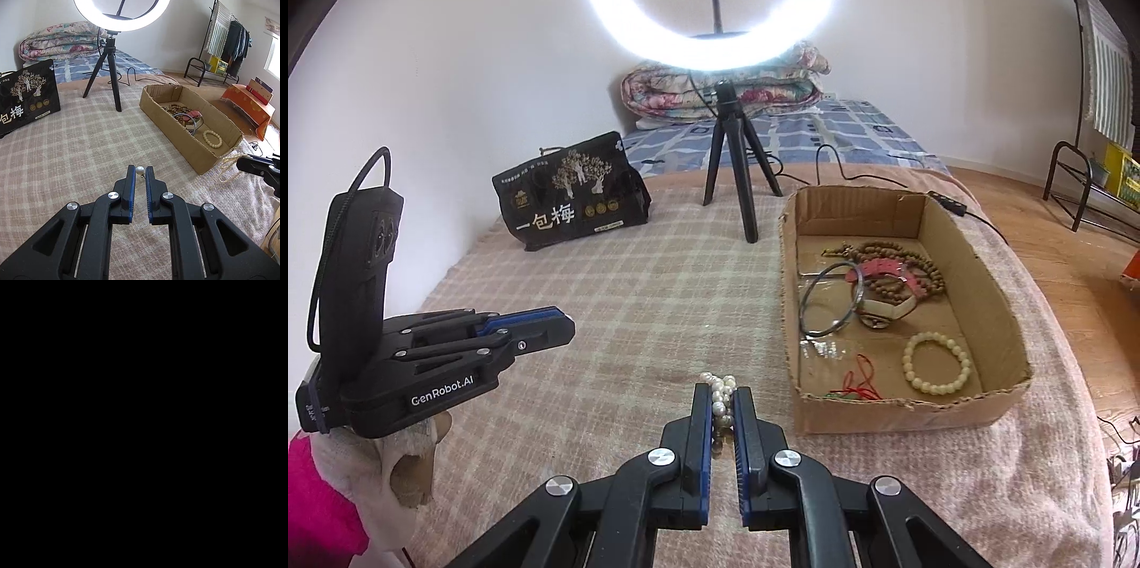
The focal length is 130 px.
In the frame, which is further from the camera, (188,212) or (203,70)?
(203,70)

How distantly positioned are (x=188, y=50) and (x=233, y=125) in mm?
2119

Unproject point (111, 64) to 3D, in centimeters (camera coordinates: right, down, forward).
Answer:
(-7.3, -19.4, 30.1)

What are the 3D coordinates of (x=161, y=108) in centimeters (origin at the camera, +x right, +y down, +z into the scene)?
(4.6, -6.6, 27.2)

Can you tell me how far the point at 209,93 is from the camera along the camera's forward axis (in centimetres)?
161.3

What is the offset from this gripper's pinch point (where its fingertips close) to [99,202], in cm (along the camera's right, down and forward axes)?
(-2.3, 0.8, -5.9)

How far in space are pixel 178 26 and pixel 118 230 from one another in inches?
88.25

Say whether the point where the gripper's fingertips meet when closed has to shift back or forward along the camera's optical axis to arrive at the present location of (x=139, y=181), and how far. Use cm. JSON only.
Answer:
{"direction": "forward", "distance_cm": 8.7}

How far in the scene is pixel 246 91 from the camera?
126.9 centimetres

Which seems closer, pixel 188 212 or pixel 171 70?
pixel 188 212

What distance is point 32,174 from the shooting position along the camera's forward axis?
176 millimetres

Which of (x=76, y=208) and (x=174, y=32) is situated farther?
(x=174, y=32)

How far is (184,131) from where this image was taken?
23.5 cm

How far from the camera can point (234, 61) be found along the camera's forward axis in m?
1.51

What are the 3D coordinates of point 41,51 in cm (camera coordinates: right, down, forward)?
(-73.5, -65.4, 61.1)

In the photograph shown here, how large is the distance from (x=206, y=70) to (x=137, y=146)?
80.34 inches

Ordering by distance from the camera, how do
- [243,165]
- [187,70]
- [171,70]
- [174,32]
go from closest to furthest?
[243,165], [174,32], [187,70], [171,70]

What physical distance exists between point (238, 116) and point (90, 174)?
174.9cm

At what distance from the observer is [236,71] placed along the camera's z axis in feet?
5.76

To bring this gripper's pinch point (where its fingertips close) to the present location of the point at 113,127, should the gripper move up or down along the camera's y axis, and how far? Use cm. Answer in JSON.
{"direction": "up", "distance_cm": 5.8}

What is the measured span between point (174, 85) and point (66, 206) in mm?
417

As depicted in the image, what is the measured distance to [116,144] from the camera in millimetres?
266

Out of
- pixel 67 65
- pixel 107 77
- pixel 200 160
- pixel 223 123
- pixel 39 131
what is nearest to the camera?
pixel 200 160

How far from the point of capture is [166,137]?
11.98 inches

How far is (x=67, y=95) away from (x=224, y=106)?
65.90 inches

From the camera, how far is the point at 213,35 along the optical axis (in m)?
1.22

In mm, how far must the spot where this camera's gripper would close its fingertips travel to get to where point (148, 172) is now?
24
